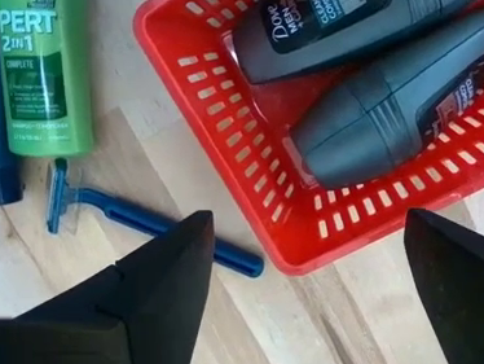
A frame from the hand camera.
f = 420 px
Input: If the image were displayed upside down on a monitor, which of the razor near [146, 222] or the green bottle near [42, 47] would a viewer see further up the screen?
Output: The razor.
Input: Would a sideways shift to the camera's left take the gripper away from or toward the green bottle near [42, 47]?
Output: Toward.
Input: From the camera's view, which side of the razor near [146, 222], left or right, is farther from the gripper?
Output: Left.
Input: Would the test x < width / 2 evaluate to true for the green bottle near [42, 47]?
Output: Yes.
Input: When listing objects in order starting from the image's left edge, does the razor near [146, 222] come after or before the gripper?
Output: Before.
